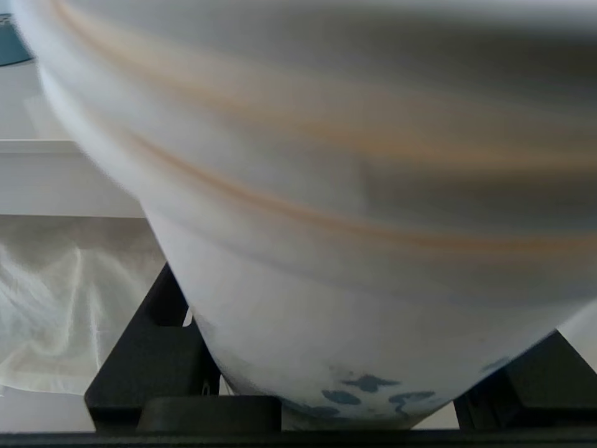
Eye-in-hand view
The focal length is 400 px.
How far from the camera would you say pixel (96,298) is? Tell me briefly.
Answer:
It's 693 mm away.
How far from the camera would you say pixel (106,306) is? Tell me briefly.
Answer:
It's 697 mm away.
How far from the camera would you say pixel (33,134) is? Tell me briefly.
Answer:
It's 407 mm away.
How far from the camera would you say pixel (23,355) is? Tell me briefly.
Answer:
It's 758 mm away.
How far from the camera would you say pixel (46,188) is? Tell me briefly.
Answer:
It's 441 mm away.
How far from the camera would you say pixel (7,289) is? Tell me briefly.
Answer:
It's 726 mm away.
Pixel (117,325) — depth? Tell me briefly.
Answer:
Approximately 703 mm.
How far do you reckon pixel (46,188) is from pixel (33,134)? Tell me briefly.
Answer:
Estimated: 63 mm.
